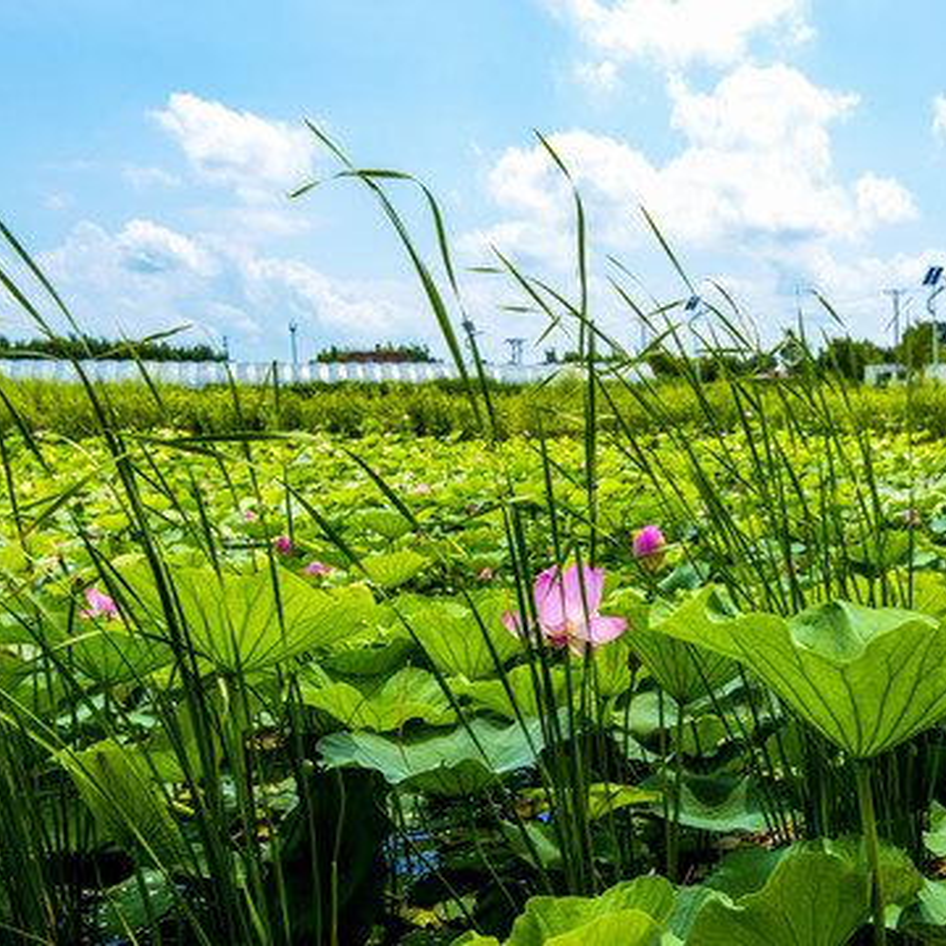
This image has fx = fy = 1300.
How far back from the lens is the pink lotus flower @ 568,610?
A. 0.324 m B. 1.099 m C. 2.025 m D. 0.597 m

C

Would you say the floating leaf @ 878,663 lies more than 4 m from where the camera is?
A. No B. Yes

A

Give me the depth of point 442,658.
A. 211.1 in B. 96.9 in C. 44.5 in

B

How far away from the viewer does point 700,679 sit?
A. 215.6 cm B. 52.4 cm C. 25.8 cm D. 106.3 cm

A

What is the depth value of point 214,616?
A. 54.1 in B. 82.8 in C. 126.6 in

B

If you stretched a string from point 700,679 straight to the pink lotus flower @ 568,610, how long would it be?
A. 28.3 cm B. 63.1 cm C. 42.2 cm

A

